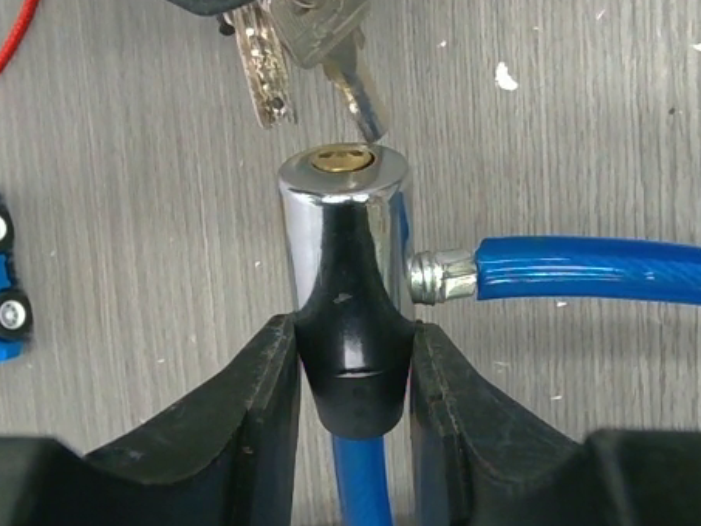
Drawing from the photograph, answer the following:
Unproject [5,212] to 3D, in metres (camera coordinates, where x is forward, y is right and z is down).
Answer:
(0.369, -0.189, -0.028)

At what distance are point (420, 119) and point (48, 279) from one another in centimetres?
22.7

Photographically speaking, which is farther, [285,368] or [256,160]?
[256,160]

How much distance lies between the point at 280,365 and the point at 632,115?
0.531 feet

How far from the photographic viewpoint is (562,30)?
0.226 m

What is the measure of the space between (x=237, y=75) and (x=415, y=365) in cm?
20.3

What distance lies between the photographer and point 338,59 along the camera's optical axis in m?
0.118

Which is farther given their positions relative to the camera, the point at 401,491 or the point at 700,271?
the point at 401,491

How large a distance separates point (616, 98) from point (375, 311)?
14.2 cm

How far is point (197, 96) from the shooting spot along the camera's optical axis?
0.989 feet

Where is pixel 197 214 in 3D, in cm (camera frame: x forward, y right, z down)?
(31.0, -7.1, -2.3)

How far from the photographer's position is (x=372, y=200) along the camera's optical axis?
0.116 m

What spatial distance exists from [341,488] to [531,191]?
0.132 meters

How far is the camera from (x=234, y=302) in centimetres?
30.6

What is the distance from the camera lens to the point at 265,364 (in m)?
0.115

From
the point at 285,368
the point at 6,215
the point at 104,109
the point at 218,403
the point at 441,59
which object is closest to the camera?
the point at 218,403

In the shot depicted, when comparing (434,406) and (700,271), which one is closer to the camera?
(434,406)

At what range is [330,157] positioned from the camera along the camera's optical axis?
0.126 metres

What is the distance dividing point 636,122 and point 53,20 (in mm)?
283

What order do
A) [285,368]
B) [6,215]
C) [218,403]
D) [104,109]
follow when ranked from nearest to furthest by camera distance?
[218,403], [285,368], [104,109], [6,215]

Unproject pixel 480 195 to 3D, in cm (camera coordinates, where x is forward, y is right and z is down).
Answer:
(24.7, 4.8, -2.5)

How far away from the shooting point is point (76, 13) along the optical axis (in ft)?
1.082

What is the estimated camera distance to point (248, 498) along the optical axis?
3.33 inches
